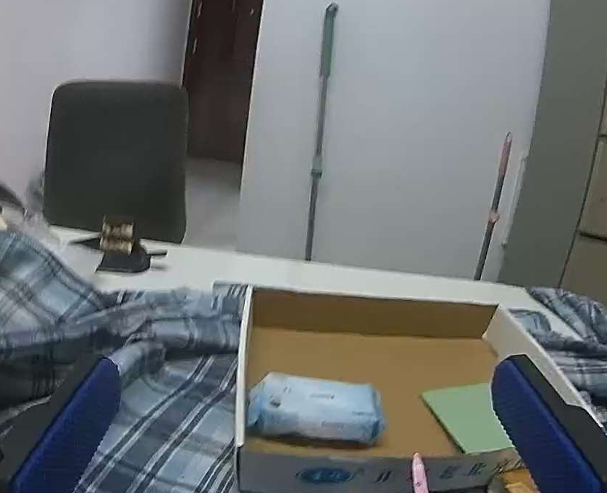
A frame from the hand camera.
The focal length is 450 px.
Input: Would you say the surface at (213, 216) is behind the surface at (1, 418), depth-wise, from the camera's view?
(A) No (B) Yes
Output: B
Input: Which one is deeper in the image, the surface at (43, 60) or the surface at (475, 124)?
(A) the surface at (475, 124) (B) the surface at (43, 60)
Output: B
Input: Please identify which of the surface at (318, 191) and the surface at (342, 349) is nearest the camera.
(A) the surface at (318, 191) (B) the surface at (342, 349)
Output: B
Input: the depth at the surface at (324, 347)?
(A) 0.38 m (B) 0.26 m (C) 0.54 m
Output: A
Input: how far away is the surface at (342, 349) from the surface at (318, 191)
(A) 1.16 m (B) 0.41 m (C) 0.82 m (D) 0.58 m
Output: A
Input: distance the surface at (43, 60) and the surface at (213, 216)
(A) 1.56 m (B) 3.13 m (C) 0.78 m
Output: A
